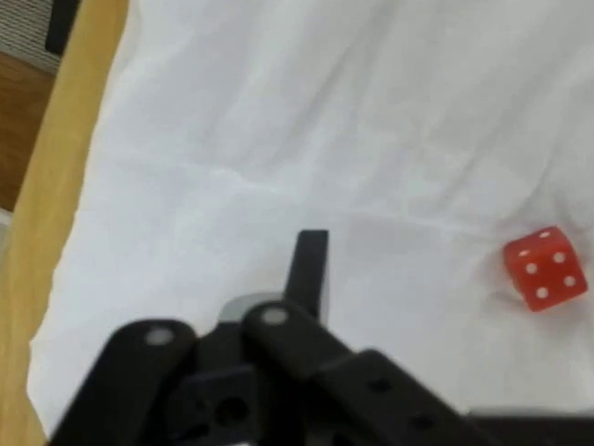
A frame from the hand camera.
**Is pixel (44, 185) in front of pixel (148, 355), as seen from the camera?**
no

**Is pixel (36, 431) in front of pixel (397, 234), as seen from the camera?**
no

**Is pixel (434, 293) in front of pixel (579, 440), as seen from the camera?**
no

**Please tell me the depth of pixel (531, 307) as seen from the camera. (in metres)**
Somewhere near 0.168 meters.

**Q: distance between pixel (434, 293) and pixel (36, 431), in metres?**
Approximately 0.129 meters.

